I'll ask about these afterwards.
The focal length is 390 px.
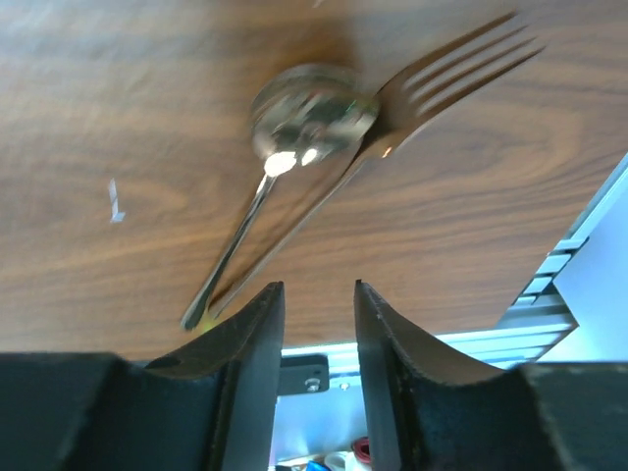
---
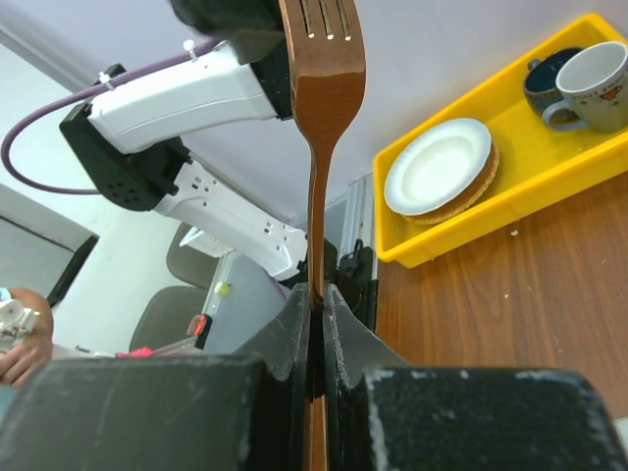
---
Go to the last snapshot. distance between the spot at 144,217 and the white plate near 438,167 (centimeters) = 224
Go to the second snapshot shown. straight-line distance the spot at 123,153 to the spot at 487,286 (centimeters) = 44
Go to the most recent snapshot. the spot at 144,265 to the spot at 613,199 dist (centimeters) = 241
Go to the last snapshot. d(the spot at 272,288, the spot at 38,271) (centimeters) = 189
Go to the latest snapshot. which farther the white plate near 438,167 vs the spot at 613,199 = white plate near 438,167
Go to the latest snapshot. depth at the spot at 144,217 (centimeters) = 244
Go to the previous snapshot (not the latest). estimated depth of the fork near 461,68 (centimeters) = 13
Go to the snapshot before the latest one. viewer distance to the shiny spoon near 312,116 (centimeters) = 12
